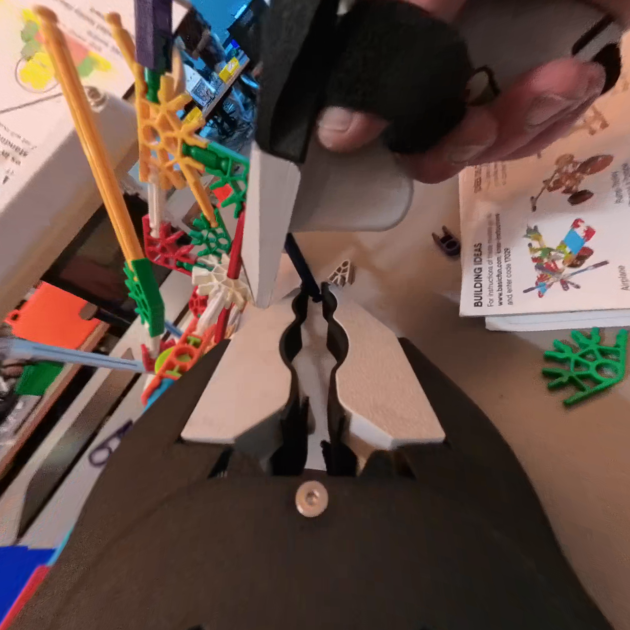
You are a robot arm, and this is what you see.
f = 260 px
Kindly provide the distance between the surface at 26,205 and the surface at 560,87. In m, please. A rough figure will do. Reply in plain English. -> The estimated distance from the surface at 560,87 to the surface at 26,205 is 0.24 m.
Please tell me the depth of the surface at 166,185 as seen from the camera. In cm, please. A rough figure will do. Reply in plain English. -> From where the picture was taken, the surface at 166,185 is about 10 cm away.
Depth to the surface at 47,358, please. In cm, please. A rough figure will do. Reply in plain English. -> The depth of the surface at 47,358 is 20 cm.
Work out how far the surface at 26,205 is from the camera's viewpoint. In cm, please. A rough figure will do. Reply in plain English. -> The distance from the camera to the surface at 26,205 is 15 cm.
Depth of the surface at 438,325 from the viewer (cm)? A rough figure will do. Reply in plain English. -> The surface at 438,325 lies at roughly 16 cm from the camera.
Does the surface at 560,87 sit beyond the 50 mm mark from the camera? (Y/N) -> Y.
